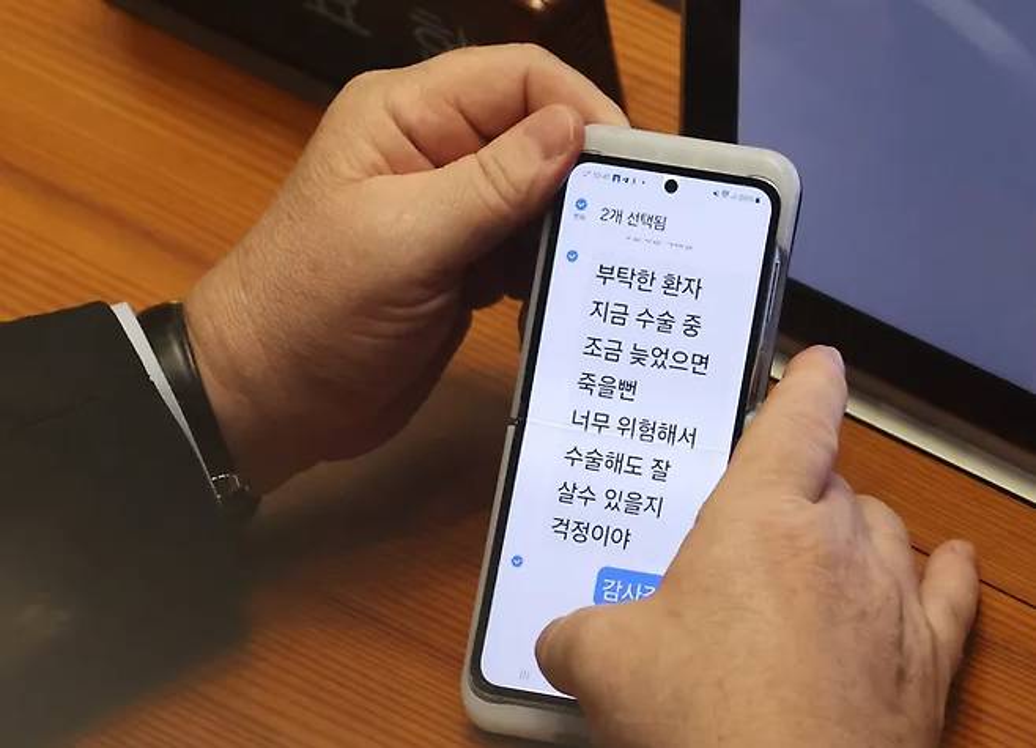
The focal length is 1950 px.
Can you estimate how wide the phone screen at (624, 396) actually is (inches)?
~2.5 inches
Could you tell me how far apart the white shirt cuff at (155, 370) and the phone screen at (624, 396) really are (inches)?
~6.2 inches
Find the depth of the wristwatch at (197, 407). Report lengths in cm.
~62.1 centimetres
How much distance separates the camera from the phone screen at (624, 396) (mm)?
~561 millimetres
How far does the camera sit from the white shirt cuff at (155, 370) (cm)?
~61.8 centimetres
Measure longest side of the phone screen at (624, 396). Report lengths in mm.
~158 millimetres
